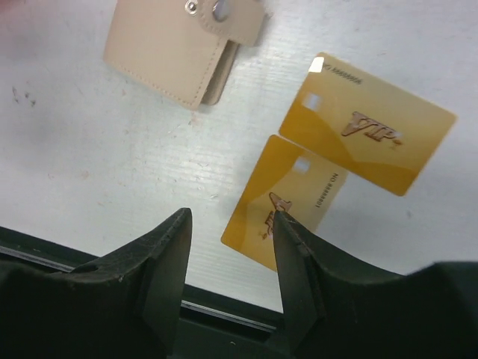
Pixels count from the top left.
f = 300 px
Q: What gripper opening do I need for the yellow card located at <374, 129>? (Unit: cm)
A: approximately 5.3 cm
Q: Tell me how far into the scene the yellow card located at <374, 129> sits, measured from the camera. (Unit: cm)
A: approximately 17.1 cm
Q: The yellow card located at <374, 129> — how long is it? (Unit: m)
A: approximately 0.083 m
